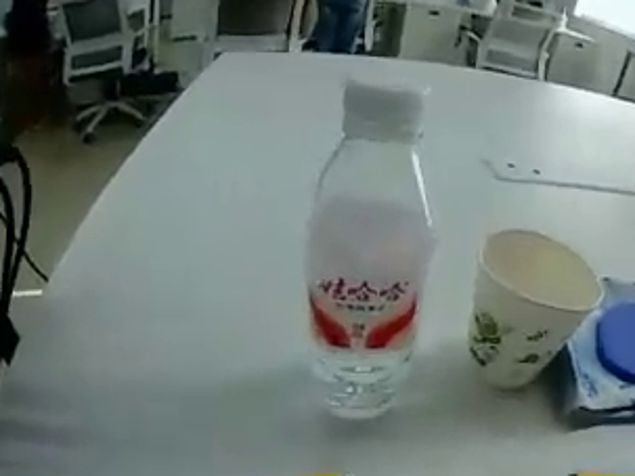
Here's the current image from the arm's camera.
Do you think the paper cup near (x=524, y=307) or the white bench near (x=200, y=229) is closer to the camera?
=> the paper cup
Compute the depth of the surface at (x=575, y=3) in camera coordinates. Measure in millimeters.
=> about 3688 mm
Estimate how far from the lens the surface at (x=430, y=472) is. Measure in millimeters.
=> about 202 mm
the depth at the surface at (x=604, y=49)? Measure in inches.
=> about 120.3 in
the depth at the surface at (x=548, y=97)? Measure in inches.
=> about 33.6 in
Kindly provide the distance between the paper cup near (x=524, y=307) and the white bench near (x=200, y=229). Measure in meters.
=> about 0.280 m
